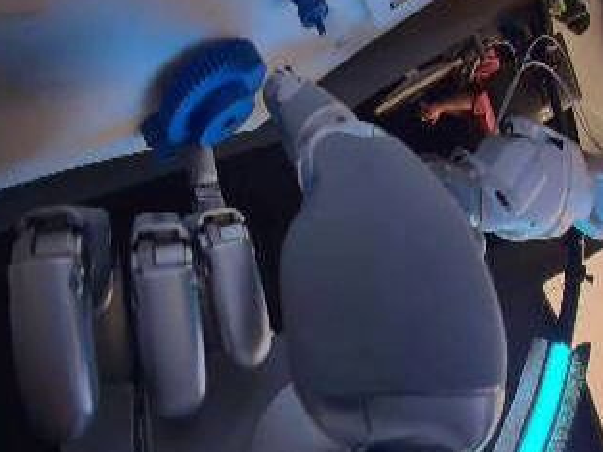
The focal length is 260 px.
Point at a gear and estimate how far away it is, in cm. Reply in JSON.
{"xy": [214, 95], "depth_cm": 11.7}
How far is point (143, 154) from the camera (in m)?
0.207
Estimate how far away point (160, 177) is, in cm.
29.4
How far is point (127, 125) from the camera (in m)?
0.130
